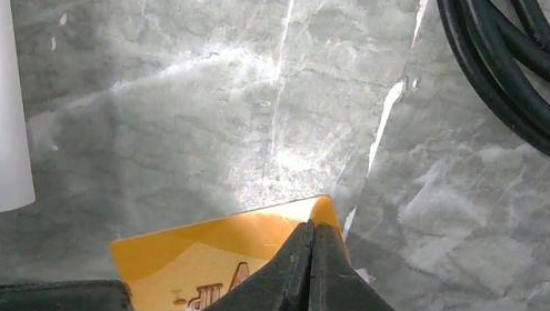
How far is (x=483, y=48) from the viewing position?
0.111 meters

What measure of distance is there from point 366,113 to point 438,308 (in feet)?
0.215

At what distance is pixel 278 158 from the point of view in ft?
0.496

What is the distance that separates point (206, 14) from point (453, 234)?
9.9cm

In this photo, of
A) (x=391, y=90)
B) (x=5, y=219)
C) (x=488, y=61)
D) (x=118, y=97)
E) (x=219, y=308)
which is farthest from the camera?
(x=5, y=219)

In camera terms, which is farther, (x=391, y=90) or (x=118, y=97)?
(x=118, y=97)

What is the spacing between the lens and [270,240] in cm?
15.9

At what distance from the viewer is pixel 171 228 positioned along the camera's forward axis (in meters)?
0.170

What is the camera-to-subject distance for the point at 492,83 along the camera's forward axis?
11.7 centimetres

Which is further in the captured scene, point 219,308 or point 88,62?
point 88,62

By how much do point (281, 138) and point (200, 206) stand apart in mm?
38

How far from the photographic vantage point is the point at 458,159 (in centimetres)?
13.3

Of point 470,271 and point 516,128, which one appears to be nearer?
point 516,128

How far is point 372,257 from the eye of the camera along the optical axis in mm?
148

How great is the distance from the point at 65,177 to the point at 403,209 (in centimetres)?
11.9

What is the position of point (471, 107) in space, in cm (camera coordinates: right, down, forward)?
(5.5, -1.3, 12.9)

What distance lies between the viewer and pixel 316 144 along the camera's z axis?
0.480ft

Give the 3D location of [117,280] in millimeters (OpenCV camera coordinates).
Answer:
(-57, 46, 181)

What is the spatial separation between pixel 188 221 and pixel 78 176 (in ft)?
0.142

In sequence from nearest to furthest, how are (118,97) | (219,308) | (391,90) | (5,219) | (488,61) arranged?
(219,308) < (488,61) < (391,90) < (118,97) < (5,219)

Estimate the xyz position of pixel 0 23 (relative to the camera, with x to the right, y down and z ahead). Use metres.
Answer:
(-0.071, -0.034, 0.137)

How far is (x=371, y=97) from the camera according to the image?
0.138m

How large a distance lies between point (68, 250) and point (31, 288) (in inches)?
0.75
